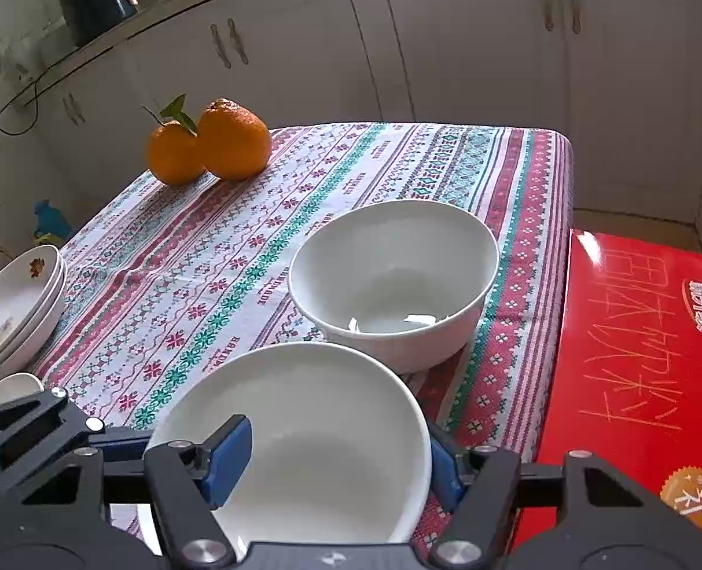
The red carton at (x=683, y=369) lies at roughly 7 inches from the camera.
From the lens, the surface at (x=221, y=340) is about 11 inches away.
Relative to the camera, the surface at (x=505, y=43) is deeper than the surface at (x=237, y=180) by 13 inches.
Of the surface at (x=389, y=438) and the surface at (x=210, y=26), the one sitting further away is the surface at (x=210, y=26).
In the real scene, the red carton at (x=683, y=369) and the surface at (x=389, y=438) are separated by 7 inches, point to point.
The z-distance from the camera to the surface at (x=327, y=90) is 41 inches.
